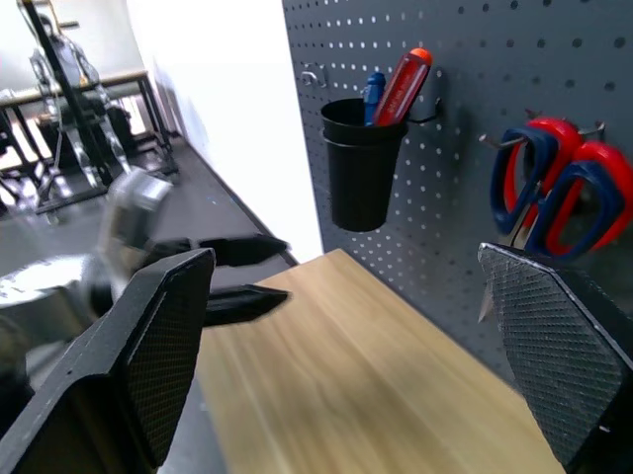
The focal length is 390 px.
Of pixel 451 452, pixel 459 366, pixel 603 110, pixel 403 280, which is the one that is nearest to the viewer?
pixel 603 110

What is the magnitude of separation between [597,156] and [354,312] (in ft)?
1.21

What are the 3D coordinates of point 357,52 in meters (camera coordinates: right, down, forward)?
(0.046, -0.205, 0.433)

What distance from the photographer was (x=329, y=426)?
393 millimetres

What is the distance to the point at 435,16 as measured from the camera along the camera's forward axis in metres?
0.32

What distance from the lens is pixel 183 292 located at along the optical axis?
8.0 cm

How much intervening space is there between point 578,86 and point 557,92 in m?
0.01

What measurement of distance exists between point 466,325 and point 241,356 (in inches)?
11.02

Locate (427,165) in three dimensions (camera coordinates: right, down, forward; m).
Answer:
(0.115, -0.072, 0.399)

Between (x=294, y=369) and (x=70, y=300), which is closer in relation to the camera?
(x=70, y=300)

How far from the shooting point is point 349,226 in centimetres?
40.7

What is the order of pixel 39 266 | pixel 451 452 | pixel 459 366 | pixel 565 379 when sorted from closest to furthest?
pixel 565 379
pixel 39 266
pixel 451 452
pixel 459 366

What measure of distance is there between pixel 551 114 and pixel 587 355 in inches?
10.08

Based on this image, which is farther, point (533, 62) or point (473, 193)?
point (473, 193)

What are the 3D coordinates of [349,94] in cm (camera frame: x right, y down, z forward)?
(4.1, -17.5, 48.0)

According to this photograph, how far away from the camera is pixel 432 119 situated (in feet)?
1.20

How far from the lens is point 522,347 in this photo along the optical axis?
0.09 meters

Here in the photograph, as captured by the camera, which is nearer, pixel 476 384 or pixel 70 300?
pixel 70 300

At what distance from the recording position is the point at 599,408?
0.200 feet

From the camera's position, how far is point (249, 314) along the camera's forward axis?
0.26 meters

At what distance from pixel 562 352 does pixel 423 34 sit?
338mm

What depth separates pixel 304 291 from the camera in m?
0.60
